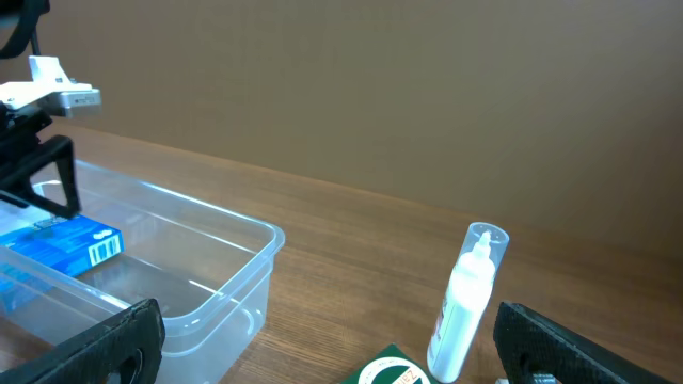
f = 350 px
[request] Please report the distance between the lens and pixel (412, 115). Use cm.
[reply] 56.7 cm.
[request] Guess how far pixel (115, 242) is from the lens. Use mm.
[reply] 375 mm.
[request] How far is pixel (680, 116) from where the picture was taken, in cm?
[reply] 47.4 cm.
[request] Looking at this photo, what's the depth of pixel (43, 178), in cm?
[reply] 34.4 cm.
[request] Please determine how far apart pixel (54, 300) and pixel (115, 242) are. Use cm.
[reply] 13.2 cm.
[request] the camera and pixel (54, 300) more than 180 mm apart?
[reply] Yes.
